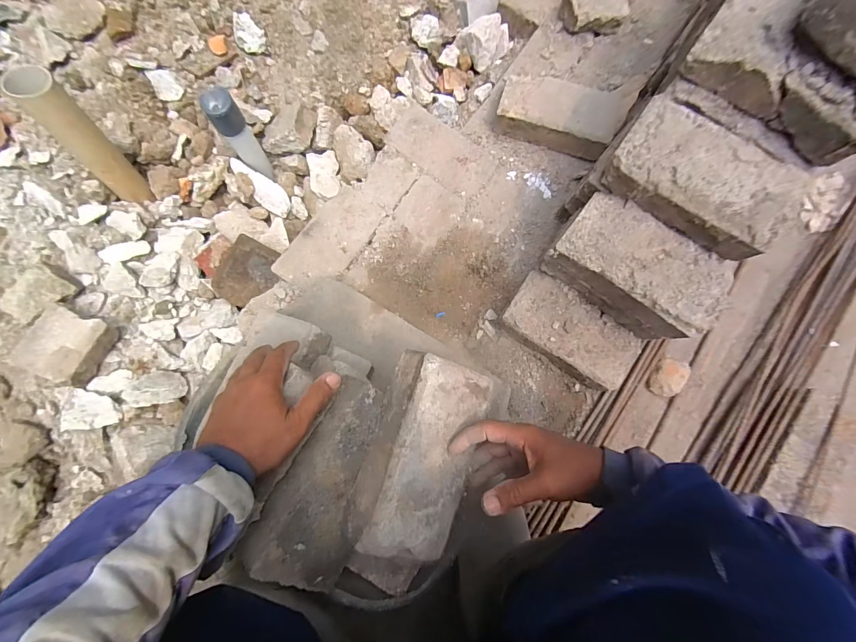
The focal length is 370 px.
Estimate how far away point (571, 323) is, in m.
0.58
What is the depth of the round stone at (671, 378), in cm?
63.3
